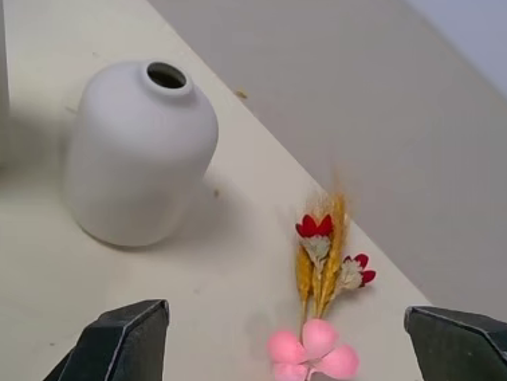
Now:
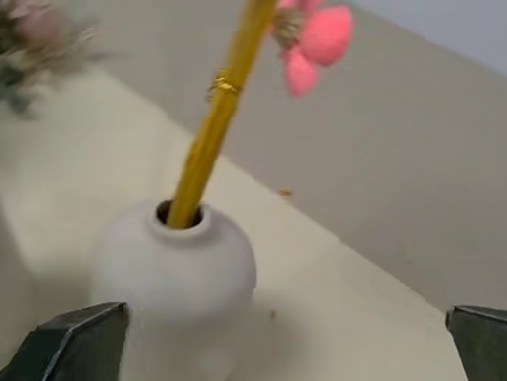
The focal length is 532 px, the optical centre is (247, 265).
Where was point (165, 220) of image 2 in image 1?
[152, 77]
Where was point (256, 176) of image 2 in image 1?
[219, 74]
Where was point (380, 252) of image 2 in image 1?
[313, 164]
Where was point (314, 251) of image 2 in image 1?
[258, 150]
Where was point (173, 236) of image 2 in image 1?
[158, 91]
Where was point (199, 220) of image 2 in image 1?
[181, 84]
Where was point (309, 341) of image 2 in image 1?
[242, 220]
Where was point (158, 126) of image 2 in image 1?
[135, 6]
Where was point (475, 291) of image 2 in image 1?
[383, 213]
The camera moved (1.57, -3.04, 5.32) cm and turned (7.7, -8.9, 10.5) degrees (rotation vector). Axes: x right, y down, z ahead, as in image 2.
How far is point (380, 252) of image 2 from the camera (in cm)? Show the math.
Same point in image 1: (313, 164)
Lens distortion: small
Without the rotation = (313, 164) rotated by (-7.7, 8.9, -10.5) degrees = (383, 217)
Parallax in y = 217 - 252 = -35 px
Pixels from centre = 217 - 265 = -48 px
Depth = (focal length * move down - pixels from centre * move ahead) / parallax = (532 * (-3.04) - (-48) * 5.32) / (-35) = (-1617.28 - (-255.36)) / (-35) = -1361.92 / (-35) = 38.9 cm
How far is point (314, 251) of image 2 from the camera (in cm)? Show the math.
Same point in image 1: (258, 150)
Lens distortion: small
Without the rotation = (258, 150) rotated by (-7.7, 8.9, -10.5) degrees = (326, 214)
Parallax in y = 214 - 251 = -37 px
Pixels from centre = 214 - 265 = -51 px
Depth = (focal length * move down - pixels from centre * move ahead) / parallax = (532 * (-3.04) - (-51) * 5.32) / (-37) = (-1617.28 - (-271.32)) / (-37) = -1345.96 / (-37) = 36.4 cm
